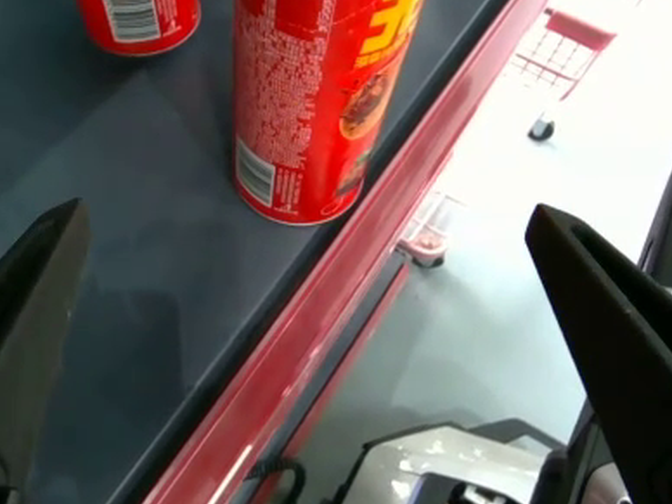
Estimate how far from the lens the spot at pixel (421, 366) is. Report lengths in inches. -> 49.9 inches.
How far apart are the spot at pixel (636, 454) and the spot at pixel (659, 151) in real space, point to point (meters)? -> 1.813 meters.
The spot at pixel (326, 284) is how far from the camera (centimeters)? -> 27.8 centimeters.
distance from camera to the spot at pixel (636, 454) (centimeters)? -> 9.7 centimeters.
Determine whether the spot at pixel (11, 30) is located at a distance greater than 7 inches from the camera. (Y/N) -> Y.
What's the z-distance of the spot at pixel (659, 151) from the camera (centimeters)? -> 167.5 centimeters.
